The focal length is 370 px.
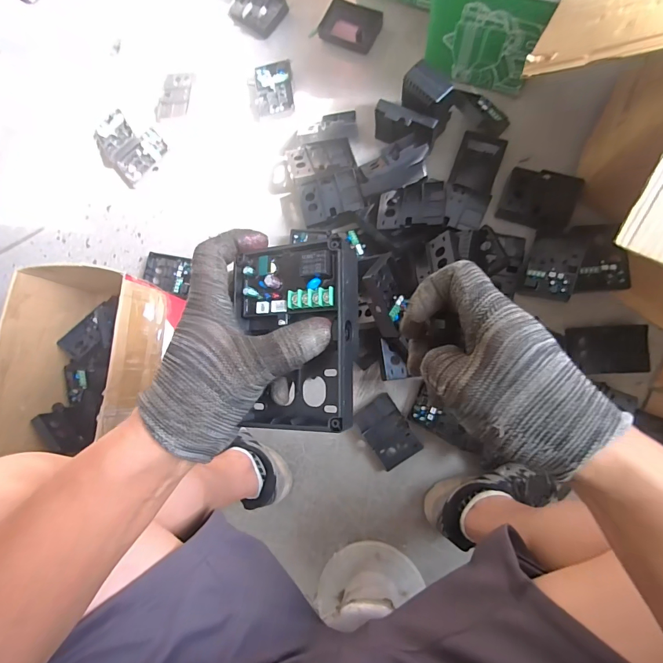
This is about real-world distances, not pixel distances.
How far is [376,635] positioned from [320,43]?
1.04m

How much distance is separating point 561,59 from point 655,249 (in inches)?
12.25

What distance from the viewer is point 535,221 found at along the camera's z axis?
704mm

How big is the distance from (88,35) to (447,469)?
1.28 meters

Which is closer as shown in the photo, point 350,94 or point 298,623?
point 298,623

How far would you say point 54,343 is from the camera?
74.2 cm

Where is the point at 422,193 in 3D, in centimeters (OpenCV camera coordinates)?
(17.0, -25.9, 68.8)

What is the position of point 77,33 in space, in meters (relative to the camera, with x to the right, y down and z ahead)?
(-0.621, -0.729, 0.899)

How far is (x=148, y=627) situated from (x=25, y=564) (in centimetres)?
15.5

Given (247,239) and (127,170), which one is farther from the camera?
(127,170)

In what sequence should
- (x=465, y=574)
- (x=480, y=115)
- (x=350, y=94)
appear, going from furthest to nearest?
(x=350, y=94) > (x=480, y=115) > (x=465, y=574)

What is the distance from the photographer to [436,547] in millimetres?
668

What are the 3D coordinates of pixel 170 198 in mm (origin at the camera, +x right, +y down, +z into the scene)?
(-363, -301, 831)

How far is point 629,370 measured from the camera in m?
0.64

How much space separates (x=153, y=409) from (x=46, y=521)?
84 millimetres

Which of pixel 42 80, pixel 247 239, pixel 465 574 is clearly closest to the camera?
pixel 247 239

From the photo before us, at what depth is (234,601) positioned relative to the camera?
36.7 cm

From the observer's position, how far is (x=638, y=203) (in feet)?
1.25

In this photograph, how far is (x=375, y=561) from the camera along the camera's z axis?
0.67 m

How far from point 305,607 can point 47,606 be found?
325mm

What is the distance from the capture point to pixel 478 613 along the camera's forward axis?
36.0 centimetres

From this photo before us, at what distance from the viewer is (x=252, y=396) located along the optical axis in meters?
0.23

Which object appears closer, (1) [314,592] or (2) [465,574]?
(2) [465,574]
